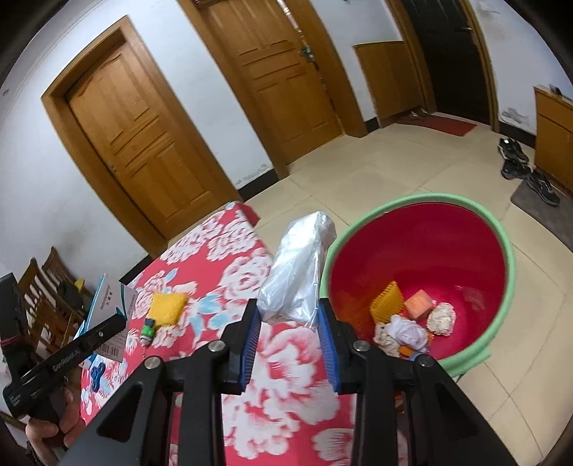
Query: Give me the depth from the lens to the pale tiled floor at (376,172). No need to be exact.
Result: 1.3 m.
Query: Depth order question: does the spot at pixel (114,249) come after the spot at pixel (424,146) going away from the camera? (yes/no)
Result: Yes.
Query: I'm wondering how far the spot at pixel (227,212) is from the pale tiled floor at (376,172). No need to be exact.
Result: 1.2 m.
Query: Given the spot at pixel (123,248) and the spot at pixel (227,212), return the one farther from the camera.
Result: The spot at pixel (123,248).
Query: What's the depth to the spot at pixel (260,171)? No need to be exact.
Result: 1.7 m.
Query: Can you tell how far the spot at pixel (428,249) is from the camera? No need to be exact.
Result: 0.3 m.
